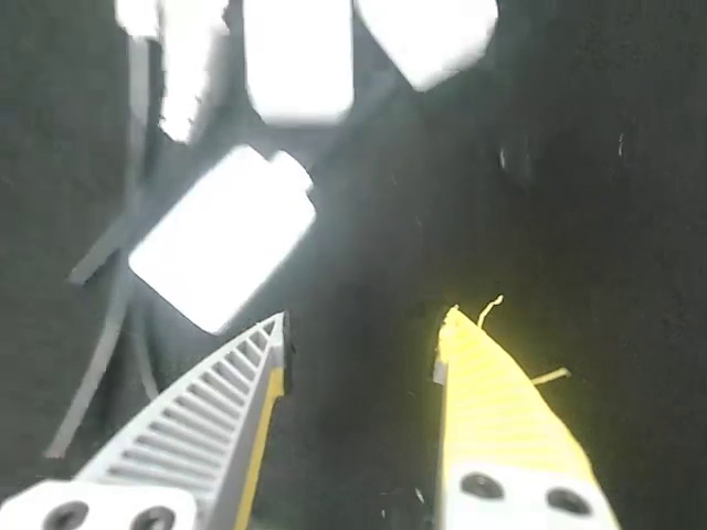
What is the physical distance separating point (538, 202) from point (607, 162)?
1.26 inches

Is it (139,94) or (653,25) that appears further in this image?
(653,25)

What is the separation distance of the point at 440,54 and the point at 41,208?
5.47 inches

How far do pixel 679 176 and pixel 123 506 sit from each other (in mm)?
212

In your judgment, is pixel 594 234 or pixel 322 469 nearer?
pixel 322 469

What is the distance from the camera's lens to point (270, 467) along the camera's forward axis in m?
0.162

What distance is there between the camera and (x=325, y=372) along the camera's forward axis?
167 mm

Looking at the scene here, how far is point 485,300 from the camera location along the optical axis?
0.580 feet

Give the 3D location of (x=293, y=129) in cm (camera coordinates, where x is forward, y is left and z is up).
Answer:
(17.7, 1.6, 4.5)

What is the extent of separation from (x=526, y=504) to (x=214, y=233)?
119mm

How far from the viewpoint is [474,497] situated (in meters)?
0.073

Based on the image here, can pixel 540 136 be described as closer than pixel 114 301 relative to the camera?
No

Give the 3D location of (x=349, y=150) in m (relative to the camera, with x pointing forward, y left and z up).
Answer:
(0.178, -0.003, 0.038)

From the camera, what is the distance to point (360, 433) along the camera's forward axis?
166mm

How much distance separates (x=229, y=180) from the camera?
6.43 inches

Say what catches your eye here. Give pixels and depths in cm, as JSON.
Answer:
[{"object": "white rectangular plastic plug", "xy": [221, 236], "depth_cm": 16.0}]

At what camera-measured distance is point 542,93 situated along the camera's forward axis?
0.190 metres

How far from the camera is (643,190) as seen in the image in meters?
0.189
